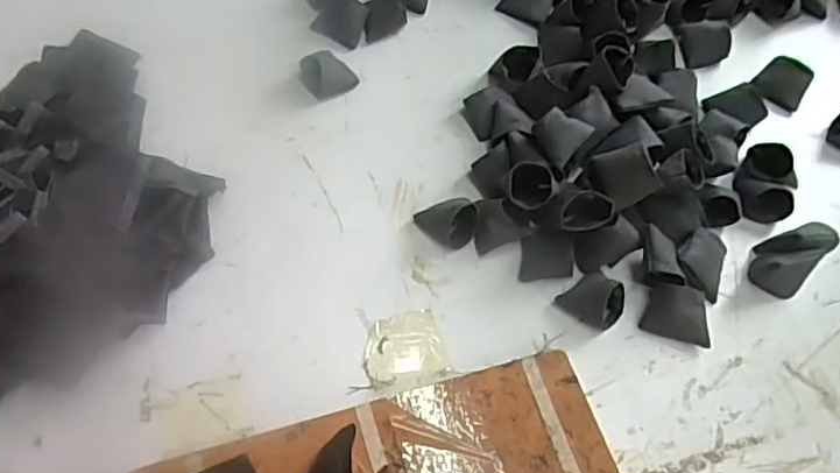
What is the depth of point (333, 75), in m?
0.52
